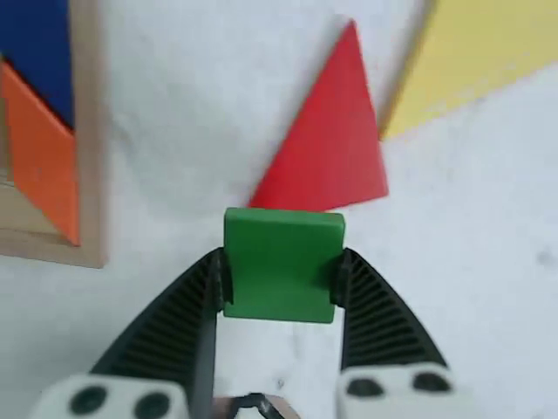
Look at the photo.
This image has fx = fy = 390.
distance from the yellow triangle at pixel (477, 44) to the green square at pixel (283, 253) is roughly 10.5 cm
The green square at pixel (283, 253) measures 3.4 cm across.
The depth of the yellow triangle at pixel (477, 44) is 14.5 cm.
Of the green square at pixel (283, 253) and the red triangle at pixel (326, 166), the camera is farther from the red triangle.
